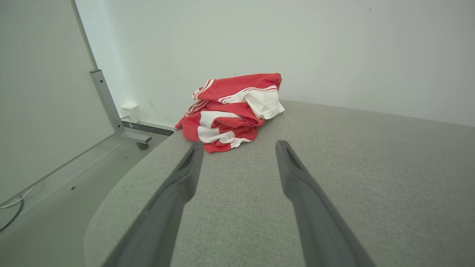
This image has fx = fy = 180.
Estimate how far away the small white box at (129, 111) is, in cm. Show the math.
True size: about 9.7 cm
Endpoints: (127, 103), (132, 122)
Size in pixels = sqrt((132 - 127)^2 + (122 - 103)^2) = 20 px
Depth = focal length * true size / size in pixels = 180 * 9.7 / 20 = 87.3 cm
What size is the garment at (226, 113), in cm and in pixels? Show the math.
True size: about 22.9 cm
Endpoints: (180, 119), (283, 107)
Size in pixels = sqrt((283 - 180)^2 + (119 - 107)^2) = 104 px
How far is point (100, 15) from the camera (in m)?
0.723
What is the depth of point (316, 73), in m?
0.607
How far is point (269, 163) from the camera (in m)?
0.287
